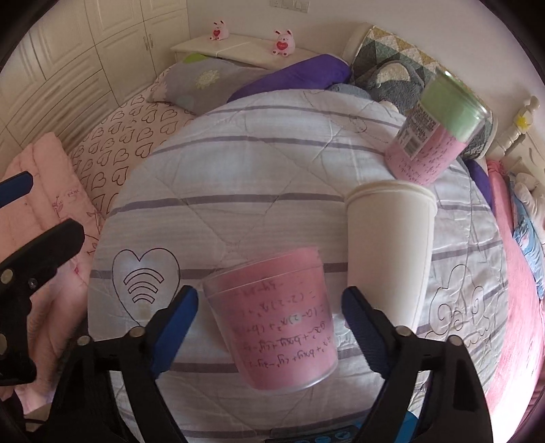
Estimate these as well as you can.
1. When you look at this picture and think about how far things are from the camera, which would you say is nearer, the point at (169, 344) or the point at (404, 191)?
point at (169, 344)
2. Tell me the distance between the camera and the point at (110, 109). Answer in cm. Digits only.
107.2
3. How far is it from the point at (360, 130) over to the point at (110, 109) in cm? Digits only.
180.3
